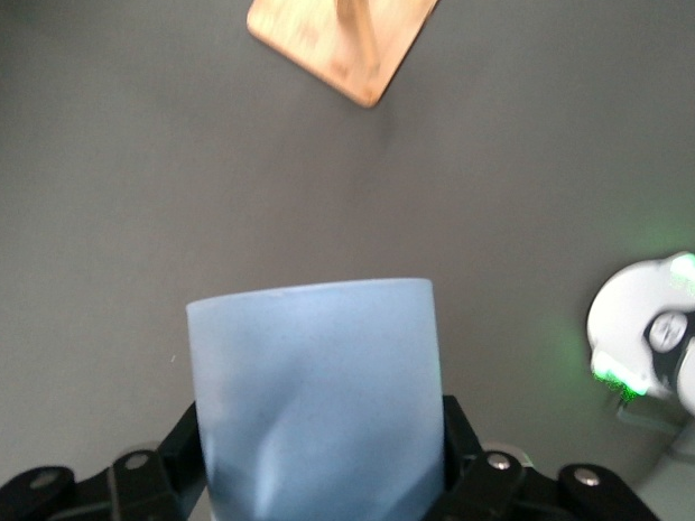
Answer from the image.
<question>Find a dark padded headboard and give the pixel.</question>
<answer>This image doesn't seem to have a dark padded headboard in it.</answer>
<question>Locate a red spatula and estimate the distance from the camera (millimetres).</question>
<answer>I don't see the red spatula anywhere in the frame.</answer>
